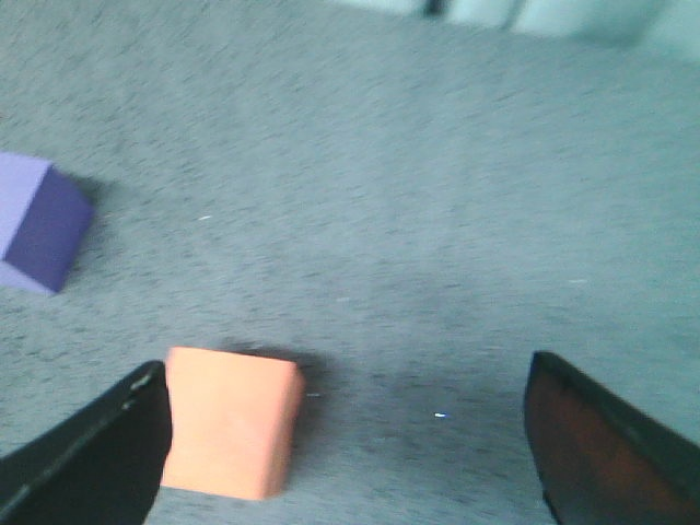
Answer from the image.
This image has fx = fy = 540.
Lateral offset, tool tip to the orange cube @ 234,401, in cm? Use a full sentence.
The left-right offset of the orange cube @ 234,401 with respect to the end effector is 5.5cm to the left.
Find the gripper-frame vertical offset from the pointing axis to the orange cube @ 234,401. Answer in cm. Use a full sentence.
The up/down move of the end effector in its own frame that lines it up with the orange cube @ 234,401 is 8.2cm down.
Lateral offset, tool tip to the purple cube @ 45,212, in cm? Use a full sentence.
The left-right offset of the purple cube @ 45,212 with respect to the end effector is 17.2cm to the left.
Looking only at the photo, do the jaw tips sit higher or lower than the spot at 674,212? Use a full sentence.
In the photo, the jaw tips appear lower than the spot at 674,212.
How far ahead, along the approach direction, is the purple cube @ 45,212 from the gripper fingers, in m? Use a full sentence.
The approach-axis offset between the TCP and the purple cube @ 45,212 is 0.191m.
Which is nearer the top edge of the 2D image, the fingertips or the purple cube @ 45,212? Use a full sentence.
The purple cube @ 45,212 is closer to the top edge than the fingertips.
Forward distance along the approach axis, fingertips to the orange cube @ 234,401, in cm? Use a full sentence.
Ignoring sideways offset, the orange cube @ 234,401 is ahead of the fingertips along the approach axis by 11.1cm.
